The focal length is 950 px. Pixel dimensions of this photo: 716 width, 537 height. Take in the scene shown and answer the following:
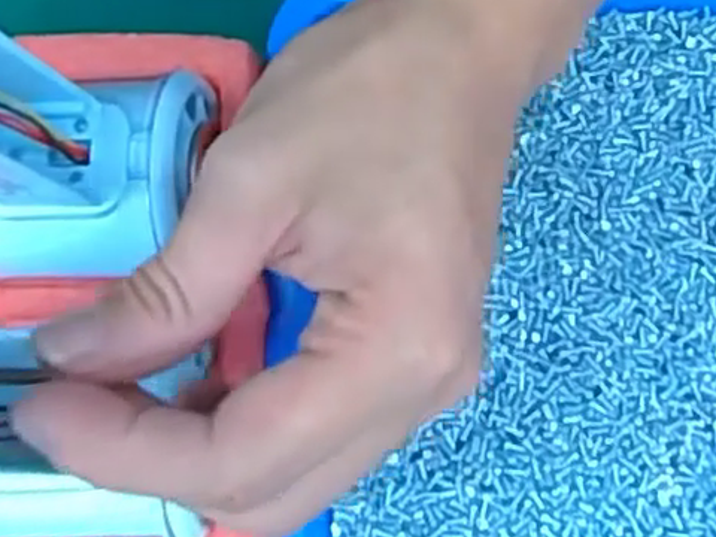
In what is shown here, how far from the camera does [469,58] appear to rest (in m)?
0.186

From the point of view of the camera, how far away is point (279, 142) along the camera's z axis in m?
0.175

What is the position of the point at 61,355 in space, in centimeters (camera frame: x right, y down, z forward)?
(-5.2, 1.5, 18.1)

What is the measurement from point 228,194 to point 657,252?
14.3cm

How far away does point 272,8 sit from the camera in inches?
11.12

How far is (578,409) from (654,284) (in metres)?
0.042

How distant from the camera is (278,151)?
0.174 metres

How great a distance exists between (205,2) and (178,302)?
130mm

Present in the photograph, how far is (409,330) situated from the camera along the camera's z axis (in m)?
0.165

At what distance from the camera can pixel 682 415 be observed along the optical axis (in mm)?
264

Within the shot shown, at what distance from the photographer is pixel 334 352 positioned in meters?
0.165

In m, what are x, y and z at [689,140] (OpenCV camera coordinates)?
(0.098, -0.038, 0.270)

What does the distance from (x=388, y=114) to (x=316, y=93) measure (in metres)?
0.014

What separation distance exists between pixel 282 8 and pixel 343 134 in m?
0.122

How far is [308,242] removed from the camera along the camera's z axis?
7.05 inches

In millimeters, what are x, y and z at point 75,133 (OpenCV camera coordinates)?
(-67, -33, 239)

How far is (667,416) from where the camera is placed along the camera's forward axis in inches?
10.42
